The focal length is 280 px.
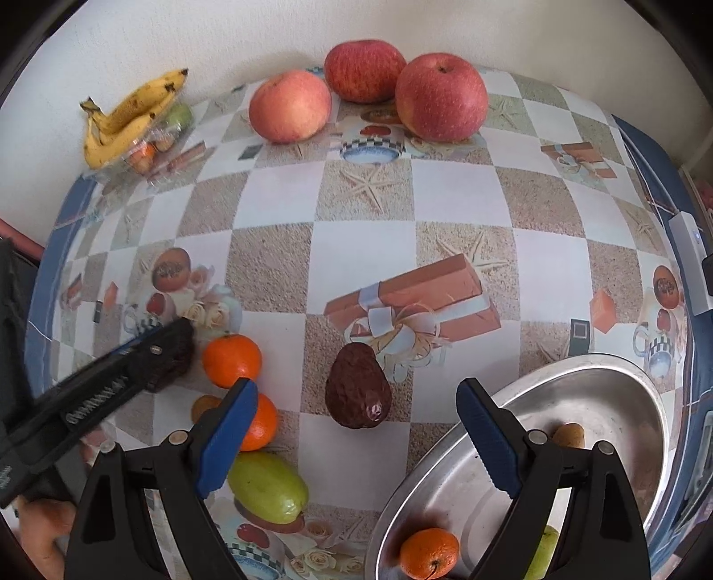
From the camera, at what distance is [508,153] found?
0.595 ft

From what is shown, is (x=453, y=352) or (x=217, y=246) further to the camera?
(x=217, y=246)

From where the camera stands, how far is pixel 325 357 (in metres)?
0.165

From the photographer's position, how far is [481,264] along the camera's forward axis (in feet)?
0.517

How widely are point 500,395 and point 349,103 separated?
0.285m

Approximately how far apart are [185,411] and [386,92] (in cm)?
32.5

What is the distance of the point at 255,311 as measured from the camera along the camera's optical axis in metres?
0.178

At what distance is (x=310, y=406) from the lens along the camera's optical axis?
0.525ft

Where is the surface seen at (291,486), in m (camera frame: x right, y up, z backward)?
(-0.035, -0.099, -0.124)

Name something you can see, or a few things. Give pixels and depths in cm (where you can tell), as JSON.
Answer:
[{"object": "steel bowl", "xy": [624, 401]}, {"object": "green fruit", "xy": [267, 486], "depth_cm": 11.8}]

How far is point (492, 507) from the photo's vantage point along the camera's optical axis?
0.125 m

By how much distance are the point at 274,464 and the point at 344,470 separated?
0.044 meters

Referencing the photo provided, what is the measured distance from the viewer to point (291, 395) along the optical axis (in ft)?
0.535

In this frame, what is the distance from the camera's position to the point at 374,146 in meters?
0.198

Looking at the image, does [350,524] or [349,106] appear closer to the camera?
[350,524]

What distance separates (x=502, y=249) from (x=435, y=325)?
0.224 ft

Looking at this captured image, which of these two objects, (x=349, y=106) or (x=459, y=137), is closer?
(x=459, y=137)

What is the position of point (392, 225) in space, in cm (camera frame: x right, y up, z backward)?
(2.4, 5.2, -17.2)
